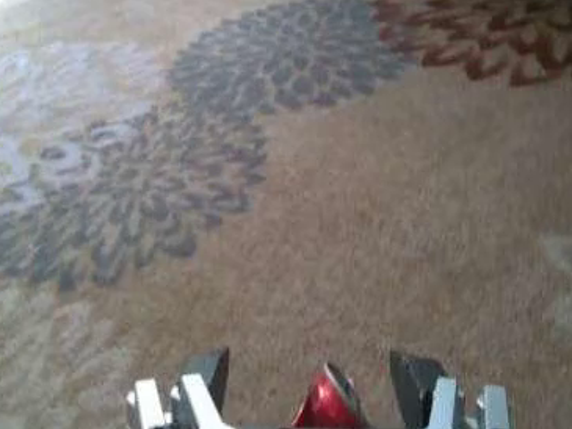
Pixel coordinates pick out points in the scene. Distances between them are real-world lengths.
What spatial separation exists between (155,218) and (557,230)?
320mm

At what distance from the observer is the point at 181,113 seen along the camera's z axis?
599 millimetres

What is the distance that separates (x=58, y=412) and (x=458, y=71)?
0.48 meters

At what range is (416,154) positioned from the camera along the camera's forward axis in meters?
0.46

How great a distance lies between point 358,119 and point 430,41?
19.4 centimetres

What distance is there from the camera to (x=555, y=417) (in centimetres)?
26.4

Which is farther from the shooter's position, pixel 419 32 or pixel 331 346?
pixel 419 32

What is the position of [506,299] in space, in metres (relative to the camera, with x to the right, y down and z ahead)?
(0.140, 0.041, 0.325)

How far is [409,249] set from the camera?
0.37 metres

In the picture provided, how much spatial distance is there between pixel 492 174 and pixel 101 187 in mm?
364

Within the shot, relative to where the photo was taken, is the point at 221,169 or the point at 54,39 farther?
the point at 54,39

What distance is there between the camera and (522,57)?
23.02 inches

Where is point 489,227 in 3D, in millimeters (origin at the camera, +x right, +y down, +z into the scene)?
(151, 7, 379)

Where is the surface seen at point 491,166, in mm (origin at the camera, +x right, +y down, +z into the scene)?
(175, -31, 434)

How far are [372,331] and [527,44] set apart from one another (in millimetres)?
424

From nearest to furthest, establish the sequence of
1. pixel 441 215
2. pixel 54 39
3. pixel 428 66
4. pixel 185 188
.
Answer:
pixel 441 215 < pixel 185 188 < pixel 428 66 < pixel 54 39

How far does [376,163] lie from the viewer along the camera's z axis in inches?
18.17

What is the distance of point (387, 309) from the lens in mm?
335

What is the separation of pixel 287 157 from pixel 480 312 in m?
0.23

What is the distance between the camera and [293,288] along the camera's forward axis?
0.36 meters

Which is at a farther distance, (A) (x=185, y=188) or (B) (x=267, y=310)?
(A) (x=185, y=188)

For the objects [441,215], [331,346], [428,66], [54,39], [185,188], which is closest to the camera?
[331,346]

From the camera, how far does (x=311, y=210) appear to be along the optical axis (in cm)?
42.5
